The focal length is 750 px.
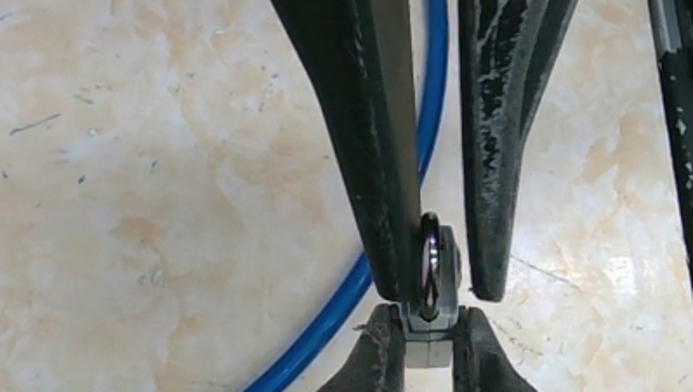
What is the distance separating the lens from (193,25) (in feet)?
1.368

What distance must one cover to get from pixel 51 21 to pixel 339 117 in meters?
0.351

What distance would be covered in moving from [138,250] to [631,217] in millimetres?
248

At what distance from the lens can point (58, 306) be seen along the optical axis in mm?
355

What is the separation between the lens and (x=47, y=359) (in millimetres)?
345

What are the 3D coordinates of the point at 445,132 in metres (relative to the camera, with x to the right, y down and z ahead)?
(0.053, -0.033, 0.396)

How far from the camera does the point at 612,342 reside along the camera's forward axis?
354 mm

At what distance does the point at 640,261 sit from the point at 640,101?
9.5 cm

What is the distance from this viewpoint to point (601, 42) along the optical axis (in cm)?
42.2

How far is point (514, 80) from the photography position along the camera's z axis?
0.102 metres

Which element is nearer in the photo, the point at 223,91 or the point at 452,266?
the point at 452,266

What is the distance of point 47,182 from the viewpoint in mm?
378

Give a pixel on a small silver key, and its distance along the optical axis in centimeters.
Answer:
(428, 340), 13.3 centimeters

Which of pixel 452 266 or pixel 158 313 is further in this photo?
pixel 158 313

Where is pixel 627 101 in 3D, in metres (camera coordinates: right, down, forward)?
(0.158, -0.053, 0.408)

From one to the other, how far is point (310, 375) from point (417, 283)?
0.224 metres

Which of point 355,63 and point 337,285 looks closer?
point 355,63

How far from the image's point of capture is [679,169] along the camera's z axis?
1.298 feet
